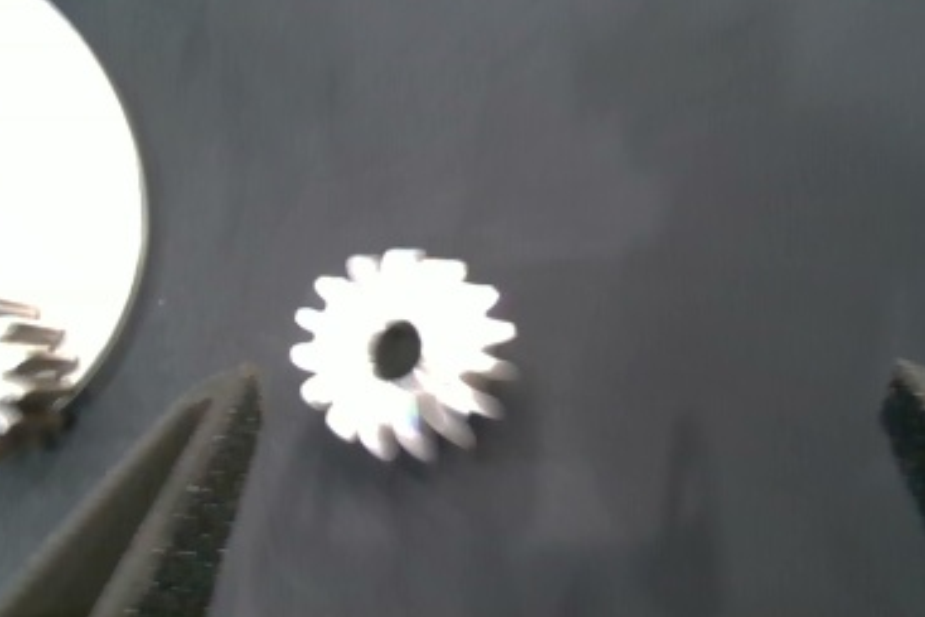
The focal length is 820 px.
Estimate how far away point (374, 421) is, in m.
0.195
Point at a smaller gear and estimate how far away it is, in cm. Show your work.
Pixel: (399, 361)
Opposite edges: (291, 355), (492, 355)
Apparent size = 492 − 291 = 201 px
Physical size ≈ 4.8 cm
Depth = focal length × physical size / apparent size = 820 × 4.8 / 201 = 19.6 cm
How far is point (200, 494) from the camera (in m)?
0.101
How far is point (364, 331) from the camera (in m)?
0.194
